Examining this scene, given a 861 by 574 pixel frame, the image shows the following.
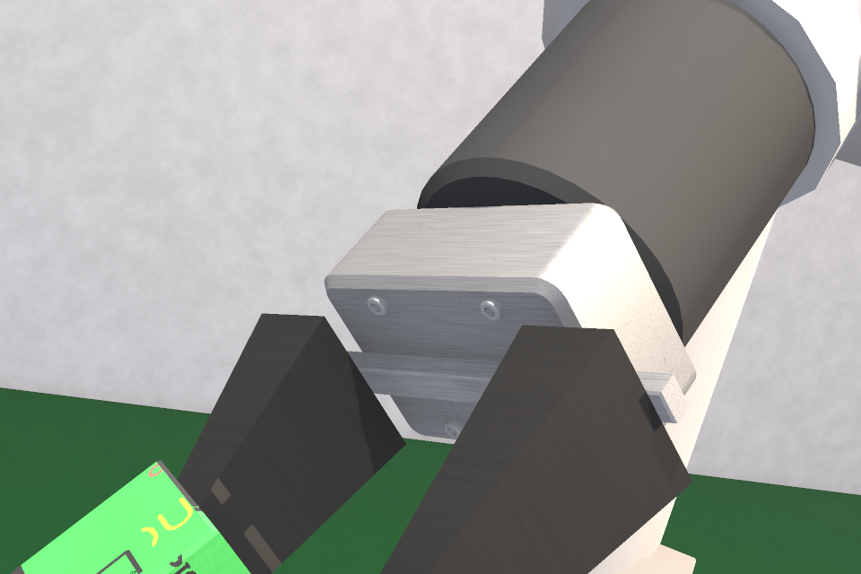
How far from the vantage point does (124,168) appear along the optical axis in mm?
3224

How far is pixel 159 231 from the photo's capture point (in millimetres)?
3297

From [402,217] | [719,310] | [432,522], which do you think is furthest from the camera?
[719,310]

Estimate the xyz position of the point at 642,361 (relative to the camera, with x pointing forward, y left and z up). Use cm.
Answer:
(29.6, -4.4, -1.6)

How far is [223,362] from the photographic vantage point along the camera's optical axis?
345.5cm

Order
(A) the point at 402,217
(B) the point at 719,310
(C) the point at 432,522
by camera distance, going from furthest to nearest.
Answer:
(B) the point at 719,310 → (A) the point at 402,217 → (C) the point at 432,522

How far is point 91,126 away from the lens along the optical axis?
317.1cm

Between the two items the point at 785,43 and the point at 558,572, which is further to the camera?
the point at 785,43

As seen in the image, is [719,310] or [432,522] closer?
[432,522]

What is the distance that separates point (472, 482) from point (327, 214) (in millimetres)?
3156

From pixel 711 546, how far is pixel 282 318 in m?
3.328

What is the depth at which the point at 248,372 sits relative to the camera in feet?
1.050

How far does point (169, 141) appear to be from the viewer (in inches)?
127.16

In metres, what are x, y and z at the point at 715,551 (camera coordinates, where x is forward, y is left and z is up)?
(3.492, -0.701, -0.650)

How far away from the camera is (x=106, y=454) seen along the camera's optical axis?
314.3 centimetres

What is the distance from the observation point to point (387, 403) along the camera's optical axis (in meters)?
3.612

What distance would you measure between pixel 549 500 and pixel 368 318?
0.079 meters

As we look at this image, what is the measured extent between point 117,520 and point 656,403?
10.2 centimetres

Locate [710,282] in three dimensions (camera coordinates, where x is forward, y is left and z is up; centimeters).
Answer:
(31.7, -6.3, 0.1)

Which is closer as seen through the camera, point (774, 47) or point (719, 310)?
point (774, 47)

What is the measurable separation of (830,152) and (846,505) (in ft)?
12.718

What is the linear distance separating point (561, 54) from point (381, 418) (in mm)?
96

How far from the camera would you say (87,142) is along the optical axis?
318.1cm
